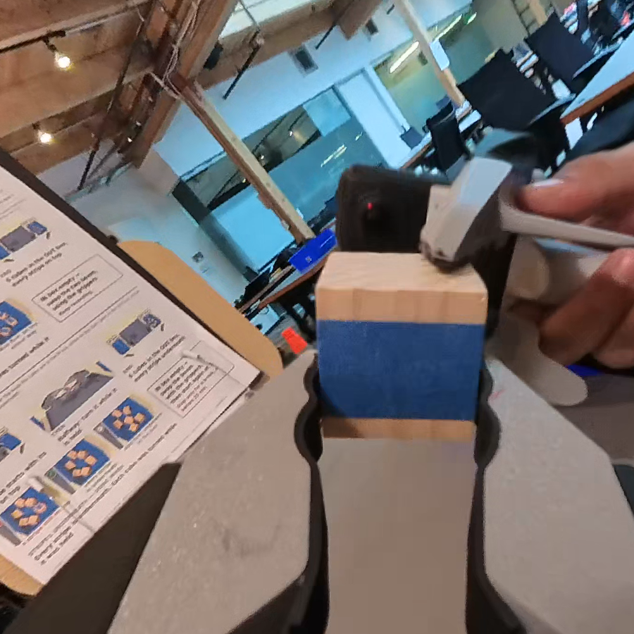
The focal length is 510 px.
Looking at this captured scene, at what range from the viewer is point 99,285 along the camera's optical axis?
60.1 centimetres

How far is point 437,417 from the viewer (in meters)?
0.12

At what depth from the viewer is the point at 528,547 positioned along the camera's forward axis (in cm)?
6.7

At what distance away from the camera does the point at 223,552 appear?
74 millimetres

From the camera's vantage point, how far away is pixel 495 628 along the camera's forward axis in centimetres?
6.2

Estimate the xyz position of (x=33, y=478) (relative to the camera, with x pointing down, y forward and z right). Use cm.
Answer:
(15.2, 49.1, -25.1)

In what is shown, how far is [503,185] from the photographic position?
15.5 centimetres

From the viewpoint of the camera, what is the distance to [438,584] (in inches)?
12.03

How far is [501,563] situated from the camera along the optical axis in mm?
66

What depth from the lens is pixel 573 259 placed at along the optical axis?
0.20 metres
